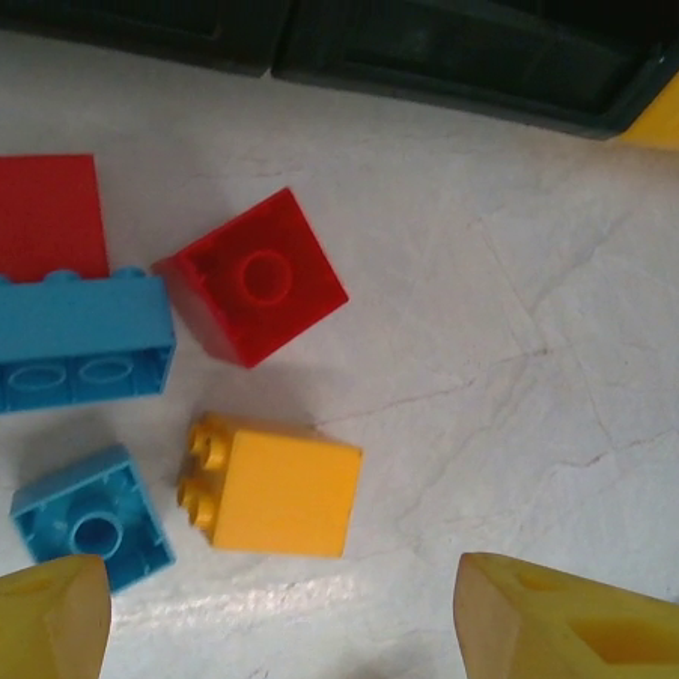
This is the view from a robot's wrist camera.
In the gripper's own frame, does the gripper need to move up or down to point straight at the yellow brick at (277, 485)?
down
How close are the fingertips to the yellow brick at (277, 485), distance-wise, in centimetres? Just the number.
6.4
